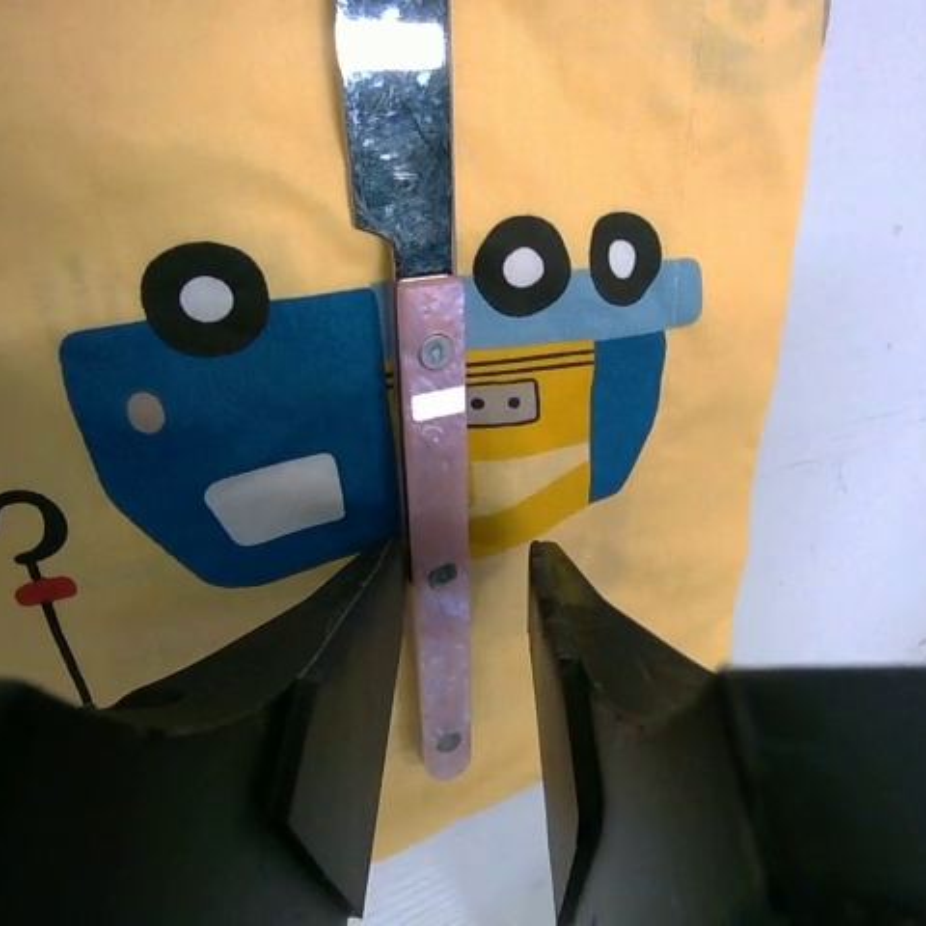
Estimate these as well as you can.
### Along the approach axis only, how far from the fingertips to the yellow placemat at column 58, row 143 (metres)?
0.009 m

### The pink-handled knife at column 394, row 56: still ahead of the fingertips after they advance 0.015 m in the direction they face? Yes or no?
Yes

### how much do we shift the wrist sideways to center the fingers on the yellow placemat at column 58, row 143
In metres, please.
Left: 0.049 m

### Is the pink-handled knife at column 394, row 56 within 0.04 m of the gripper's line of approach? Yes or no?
No

